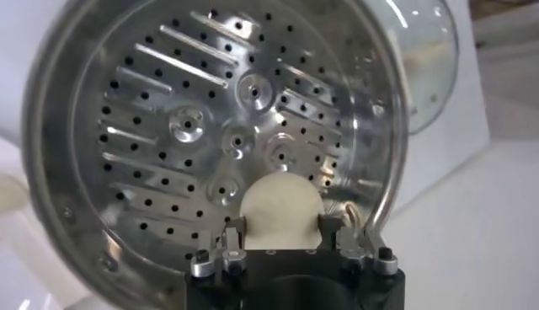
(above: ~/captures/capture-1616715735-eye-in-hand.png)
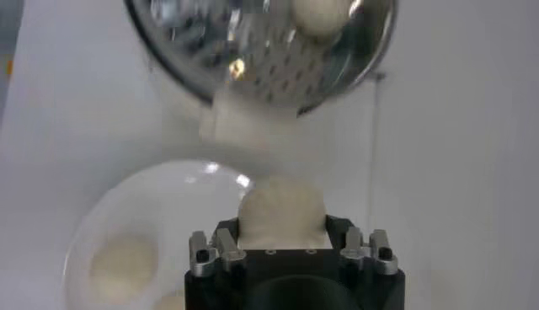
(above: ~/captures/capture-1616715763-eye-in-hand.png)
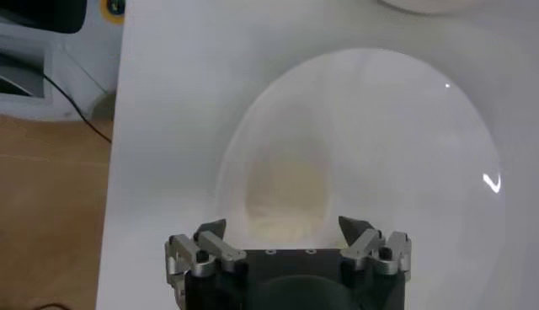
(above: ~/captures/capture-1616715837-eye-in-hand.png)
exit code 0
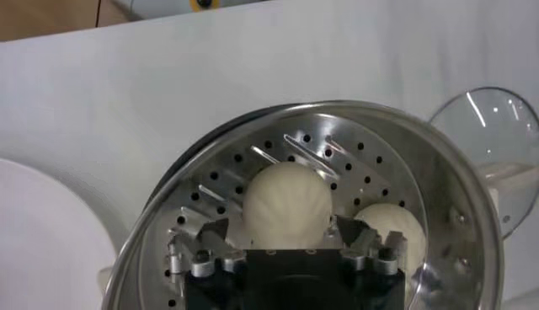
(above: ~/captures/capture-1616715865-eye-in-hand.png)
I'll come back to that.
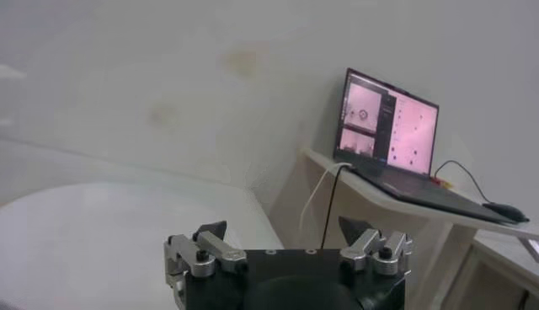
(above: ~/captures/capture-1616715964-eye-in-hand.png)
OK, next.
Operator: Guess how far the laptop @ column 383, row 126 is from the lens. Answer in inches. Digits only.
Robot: 31.0
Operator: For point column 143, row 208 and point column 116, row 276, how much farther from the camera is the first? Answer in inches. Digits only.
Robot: 6.5
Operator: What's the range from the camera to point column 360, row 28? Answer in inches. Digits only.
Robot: 30.1
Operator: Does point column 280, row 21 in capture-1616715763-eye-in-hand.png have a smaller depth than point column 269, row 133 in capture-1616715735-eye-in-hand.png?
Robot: no
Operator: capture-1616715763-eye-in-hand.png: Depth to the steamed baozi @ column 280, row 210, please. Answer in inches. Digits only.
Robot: 8.7
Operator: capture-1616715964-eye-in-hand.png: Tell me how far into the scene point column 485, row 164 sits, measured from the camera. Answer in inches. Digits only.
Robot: 41.0
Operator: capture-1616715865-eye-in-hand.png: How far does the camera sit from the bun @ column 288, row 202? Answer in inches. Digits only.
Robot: 8.0
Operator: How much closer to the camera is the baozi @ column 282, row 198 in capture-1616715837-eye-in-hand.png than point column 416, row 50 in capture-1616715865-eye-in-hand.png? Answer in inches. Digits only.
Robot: 6.2
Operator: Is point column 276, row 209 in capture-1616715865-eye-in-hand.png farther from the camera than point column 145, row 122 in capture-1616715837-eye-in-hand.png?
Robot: no
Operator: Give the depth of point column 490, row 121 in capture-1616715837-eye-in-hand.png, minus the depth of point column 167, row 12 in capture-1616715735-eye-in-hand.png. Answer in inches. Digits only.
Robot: 3.6
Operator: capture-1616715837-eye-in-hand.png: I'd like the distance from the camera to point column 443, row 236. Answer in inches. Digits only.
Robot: 12.2
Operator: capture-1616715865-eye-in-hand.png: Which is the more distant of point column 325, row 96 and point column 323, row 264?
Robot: point column 325, row 96
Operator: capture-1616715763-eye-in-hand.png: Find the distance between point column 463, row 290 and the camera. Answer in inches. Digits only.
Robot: 14.8
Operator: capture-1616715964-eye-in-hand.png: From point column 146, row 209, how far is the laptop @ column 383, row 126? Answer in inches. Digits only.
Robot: 25.4
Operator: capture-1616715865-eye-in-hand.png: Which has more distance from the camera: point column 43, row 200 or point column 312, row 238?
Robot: point column 43, row 200
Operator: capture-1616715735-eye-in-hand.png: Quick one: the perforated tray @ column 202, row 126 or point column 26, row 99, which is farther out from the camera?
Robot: perforated tray @ column 202, row 126
